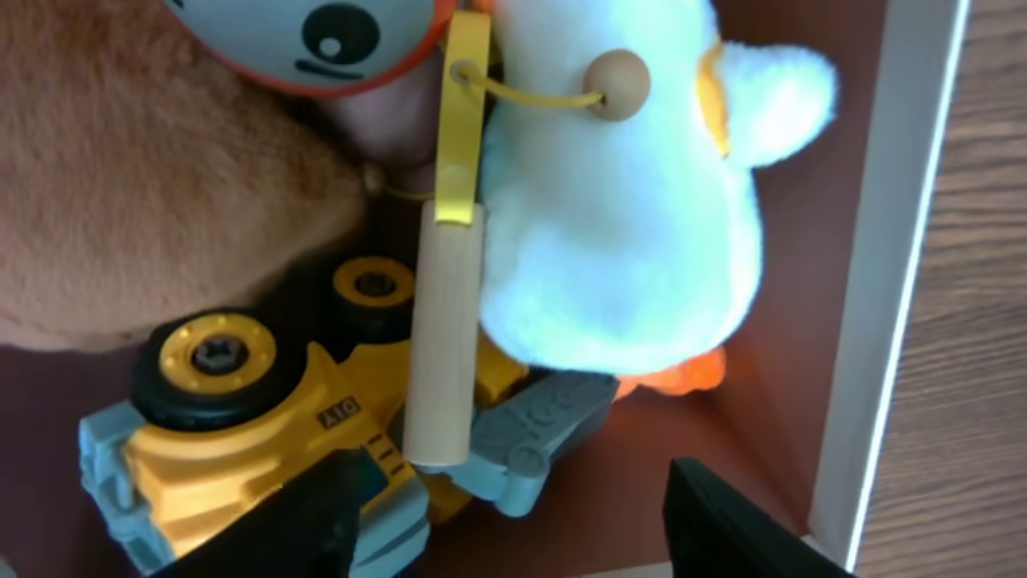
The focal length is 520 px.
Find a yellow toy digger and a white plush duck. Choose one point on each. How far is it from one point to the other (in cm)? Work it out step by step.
Yellow toy digger: at (241, 426), depth ≈ 10.5 cm
White plush duck: at (610, 209), depth ≈ 10.3 cm
Gap in the image plane ≈ 8.6 cm
Depth gap = 10.5 − 10.3 = 0.2 cm
Distance = √(gap in the image plane² + depth gap²) = √(8.6² + 0.2²) = 8.6 cm
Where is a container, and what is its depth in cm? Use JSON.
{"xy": [899, 241], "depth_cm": 9.3}
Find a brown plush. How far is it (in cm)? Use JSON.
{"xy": [145, 191], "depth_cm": 9.1}
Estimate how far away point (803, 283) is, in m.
0.122
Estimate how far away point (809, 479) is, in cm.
12.9
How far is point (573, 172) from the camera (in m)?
0.102
